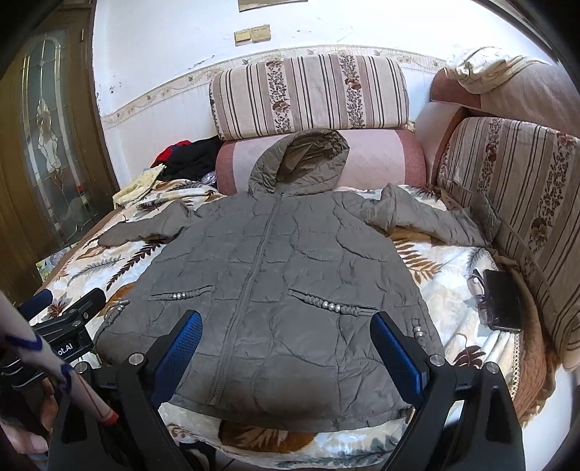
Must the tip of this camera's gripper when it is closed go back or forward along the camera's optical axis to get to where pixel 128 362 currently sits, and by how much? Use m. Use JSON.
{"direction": "back", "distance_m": 0.065}

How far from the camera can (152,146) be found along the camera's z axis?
3.433ft

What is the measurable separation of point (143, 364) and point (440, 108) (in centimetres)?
105.8

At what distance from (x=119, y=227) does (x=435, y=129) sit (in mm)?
1246

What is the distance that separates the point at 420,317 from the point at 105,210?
5.333 ft

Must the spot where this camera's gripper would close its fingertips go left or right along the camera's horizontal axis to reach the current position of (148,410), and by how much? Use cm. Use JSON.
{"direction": "left", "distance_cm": 4.3}

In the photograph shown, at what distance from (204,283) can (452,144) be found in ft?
2.786

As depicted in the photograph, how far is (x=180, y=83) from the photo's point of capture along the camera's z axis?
0.821 meters

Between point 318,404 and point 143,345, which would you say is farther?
point 143,345

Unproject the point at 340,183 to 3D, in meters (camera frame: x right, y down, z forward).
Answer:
(0.189, -0.236, 0.743)

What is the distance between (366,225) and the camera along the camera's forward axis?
468 millimetres

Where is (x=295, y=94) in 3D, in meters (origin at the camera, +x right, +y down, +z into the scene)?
(0.032, -0.576, 0.677)

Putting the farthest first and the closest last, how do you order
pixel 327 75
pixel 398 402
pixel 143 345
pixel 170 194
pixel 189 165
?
1. pixel 189 165
2. pixel 170 194
3. pixel 327 75
4. pixel 143 345
5. pixel 398 402

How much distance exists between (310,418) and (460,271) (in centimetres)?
39.0

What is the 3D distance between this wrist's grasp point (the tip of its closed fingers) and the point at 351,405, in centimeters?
16.1

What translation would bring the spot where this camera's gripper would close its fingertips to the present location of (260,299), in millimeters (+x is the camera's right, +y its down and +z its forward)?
(-41, 39, 207)

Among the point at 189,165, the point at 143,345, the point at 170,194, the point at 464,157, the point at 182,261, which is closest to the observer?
the point at 143,345

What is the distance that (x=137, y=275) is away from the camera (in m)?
0.447

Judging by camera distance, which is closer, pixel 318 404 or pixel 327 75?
pixel 318 404

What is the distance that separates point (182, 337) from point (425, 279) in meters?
0.406

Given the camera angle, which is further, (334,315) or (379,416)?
(334,315)

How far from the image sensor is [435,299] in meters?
0.306

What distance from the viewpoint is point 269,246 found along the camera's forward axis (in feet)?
1.494

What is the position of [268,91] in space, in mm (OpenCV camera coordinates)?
(-66, -594, 675)

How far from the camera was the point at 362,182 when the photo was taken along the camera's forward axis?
0.728 metres

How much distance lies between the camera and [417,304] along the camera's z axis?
0.281 meters

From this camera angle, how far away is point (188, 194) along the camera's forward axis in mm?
796
